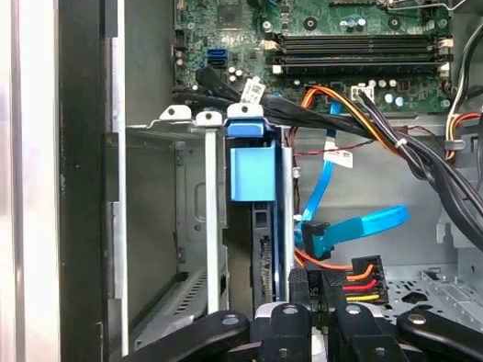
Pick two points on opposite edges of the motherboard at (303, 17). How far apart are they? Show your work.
Real size ≈ 24.2 cm
Edge pixels: (176, 17), (449, 17)
Apparent size = 449 - 176 = 273 px
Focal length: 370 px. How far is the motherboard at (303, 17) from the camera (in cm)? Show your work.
Distance = focal length · real size / apparent size = 370 · 24.2 / 273 = 32.8 cm
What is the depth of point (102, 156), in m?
0.162
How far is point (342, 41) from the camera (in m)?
0.313
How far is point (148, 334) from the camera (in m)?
0.195
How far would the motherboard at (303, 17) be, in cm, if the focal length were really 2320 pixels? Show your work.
Distance = focal length · real size / apparent size = 2320 · 24.2 / 273 = 205.7 cm
